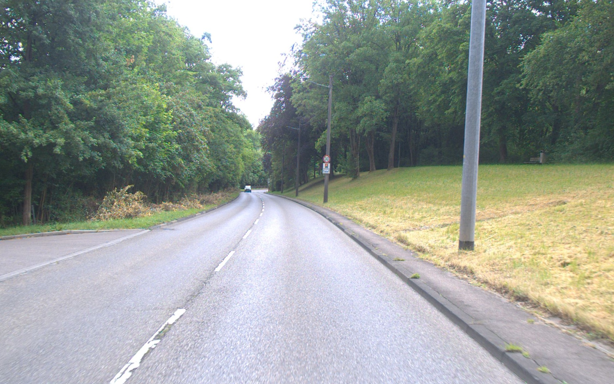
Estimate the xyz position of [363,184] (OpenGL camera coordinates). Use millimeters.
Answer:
(5451, 652, -52575)

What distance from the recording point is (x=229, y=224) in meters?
21.7

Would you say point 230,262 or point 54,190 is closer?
point 230,262

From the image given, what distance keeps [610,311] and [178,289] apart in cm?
577

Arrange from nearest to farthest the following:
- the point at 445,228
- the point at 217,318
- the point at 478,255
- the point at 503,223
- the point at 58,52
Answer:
the point at 217,318, the point at 478,255, the point at 503,223, the point at 445,228, the point at 58,52

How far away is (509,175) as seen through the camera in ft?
90.7

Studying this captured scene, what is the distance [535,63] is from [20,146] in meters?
27.7

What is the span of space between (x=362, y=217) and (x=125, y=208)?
9993 mm

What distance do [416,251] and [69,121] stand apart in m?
11.9

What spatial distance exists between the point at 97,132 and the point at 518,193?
15.7 meters

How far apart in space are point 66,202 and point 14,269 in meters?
13.9

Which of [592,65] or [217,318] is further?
[592,65]

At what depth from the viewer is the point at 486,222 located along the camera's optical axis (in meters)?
14.7

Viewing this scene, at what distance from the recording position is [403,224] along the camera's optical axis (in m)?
18.2

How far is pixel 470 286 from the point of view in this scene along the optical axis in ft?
27.0

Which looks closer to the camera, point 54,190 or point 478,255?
point 478,255

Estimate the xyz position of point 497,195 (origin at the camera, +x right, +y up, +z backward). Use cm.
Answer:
(766, -14, -2178)

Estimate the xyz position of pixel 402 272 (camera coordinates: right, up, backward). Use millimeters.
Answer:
(1675, -1360, -9571)

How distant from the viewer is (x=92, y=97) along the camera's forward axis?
18.5 metres

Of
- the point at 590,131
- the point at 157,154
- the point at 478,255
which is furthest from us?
the point at 590,131

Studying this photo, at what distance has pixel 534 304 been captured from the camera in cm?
704

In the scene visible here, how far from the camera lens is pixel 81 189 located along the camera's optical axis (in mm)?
26587

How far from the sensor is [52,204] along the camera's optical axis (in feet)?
74.0
